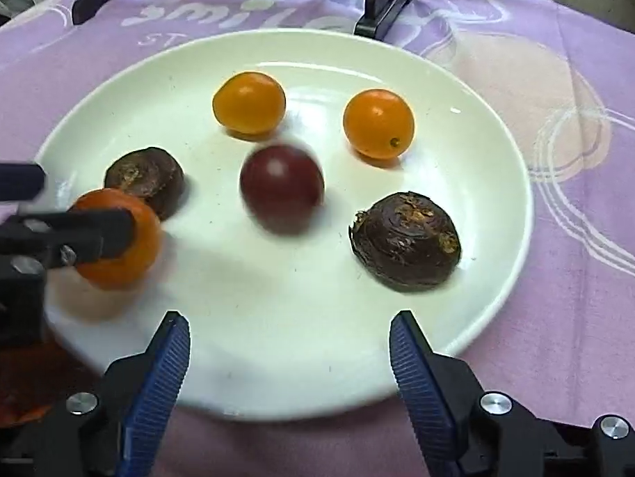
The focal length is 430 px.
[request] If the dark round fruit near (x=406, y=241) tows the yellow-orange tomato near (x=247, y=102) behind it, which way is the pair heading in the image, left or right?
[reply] right
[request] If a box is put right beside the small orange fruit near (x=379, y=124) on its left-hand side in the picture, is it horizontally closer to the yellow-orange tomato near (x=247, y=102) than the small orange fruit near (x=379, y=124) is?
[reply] yes
